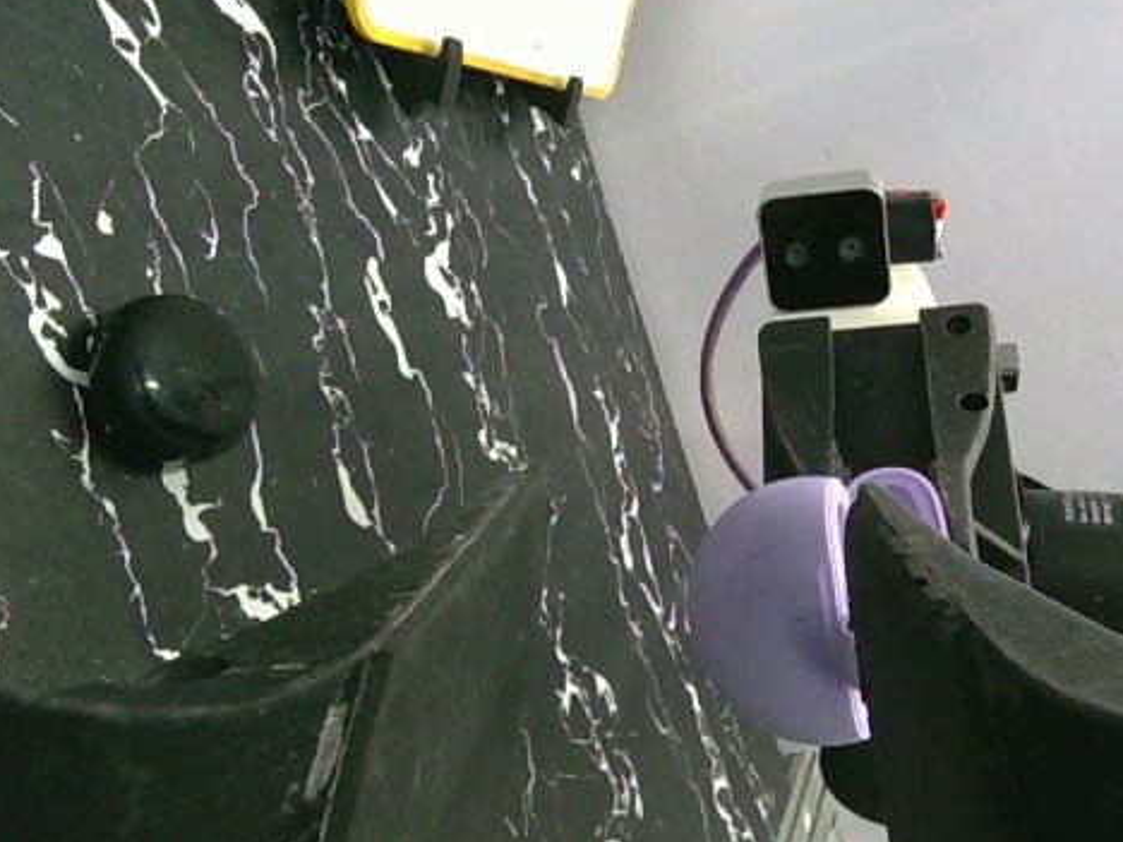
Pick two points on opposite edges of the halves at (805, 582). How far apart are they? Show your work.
Physical size ≈ 4.8 cm
Opposite edges: (753, 724), (843, 484)
Apparent size = √((843 − 753)² + (724 − 484)²) = 256 px
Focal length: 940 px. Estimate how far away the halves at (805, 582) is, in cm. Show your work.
Depth = focal length × physical size ÷ apparent size = 940 × 4.8 ÷ 256 = 17.6 cm
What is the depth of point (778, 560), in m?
0.169
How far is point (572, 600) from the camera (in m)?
0.473
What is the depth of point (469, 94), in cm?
51.0
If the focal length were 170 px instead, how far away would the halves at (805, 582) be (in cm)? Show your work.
Depth = focal length × physical size ÷ apparent size = 170 × 4.8 ÷ 256 = 3.2 cm
